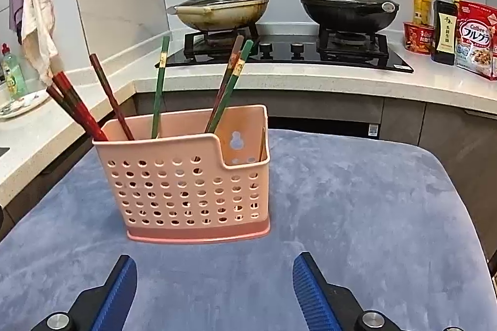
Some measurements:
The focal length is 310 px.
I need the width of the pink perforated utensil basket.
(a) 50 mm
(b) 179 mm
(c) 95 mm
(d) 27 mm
b
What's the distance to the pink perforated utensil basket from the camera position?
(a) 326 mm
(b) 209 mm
a
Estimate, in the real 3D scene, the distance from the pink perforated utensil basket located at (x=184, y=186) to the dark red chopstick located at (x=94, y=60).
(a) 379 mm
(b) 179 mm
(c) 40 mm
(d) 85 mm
b
